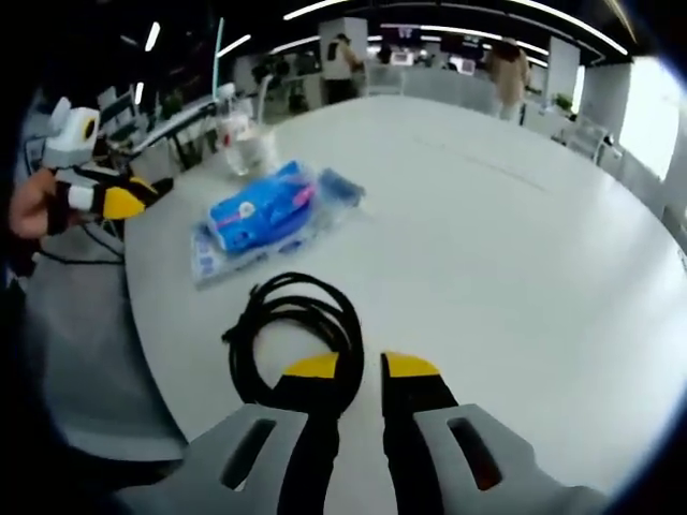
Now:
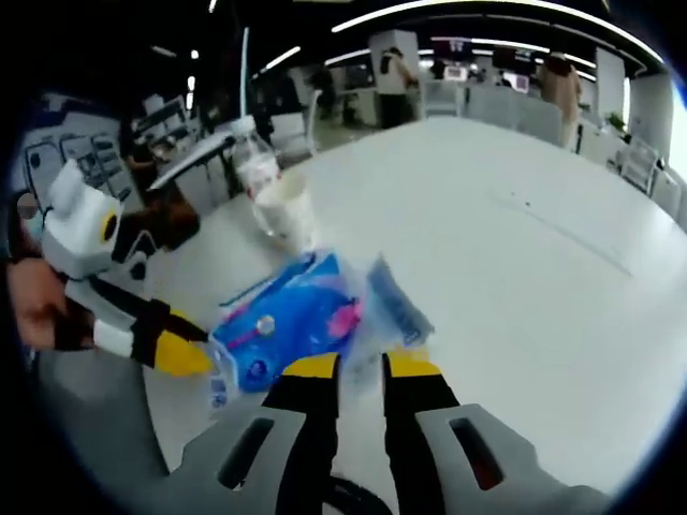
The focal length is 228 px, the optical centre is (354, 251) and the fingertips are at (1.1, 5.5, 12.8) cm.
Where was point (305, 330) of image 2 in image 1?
[275, 208]
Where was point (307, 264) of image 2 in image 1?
[274, 177]
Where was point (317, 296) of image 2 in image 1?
[283, 187]
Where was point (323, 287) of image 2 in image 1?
[287, 181]
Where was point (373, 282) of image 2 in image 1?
[322, 180]
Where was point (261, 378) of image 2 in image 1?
[244, 241]
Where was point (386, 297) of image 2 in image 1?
[331, 183]
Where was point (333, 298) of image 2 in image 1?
[294, 187]
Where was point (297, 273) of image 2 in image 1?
[268, 179]
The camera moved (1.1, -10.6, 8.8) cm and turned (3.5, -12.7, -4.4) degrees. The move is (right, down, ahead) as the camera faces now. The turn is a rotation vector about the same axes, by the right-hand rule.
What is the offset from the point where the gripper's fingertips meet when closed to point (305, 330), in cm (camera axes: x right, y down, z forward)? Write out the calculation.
Match in image 1: (275, 208)
Lens distortion: too large to triangulate
Depth ~ 17.7 cm
Right of the camera ~ -4.1 cm
Down from the camera ~ 6.6 cm
From the fingertips = (right, down, depth) - fingertips = (-4.1, 6.6, 17.7) - (1.1, 5.5, 12.8) = (-5.2, 1.1, 4.9) cm
Between the fingers? no
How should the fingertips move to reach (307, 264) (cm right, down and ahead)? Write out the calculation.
Match in image 1: (274, 177)
Lens distortion: too large to triangulate
Depth ~ 23.3 cm
Right of the camera = (x - centre x) * depth / focal length = (307 - 354) * 23.3 / 228 = -4.8 cm
Down from the camera = (y - centre y) * depth / focal length = (264 - 251) * 23.3 / 228 = 1.3 cm
From the fingertips = (right, down, depth) - fingertips = (-4.8, 1.3, 23.3) - (1.1, 5.5, 12.8) = (-5.9, -4.2, 10.5) cm
Between the fingers? no
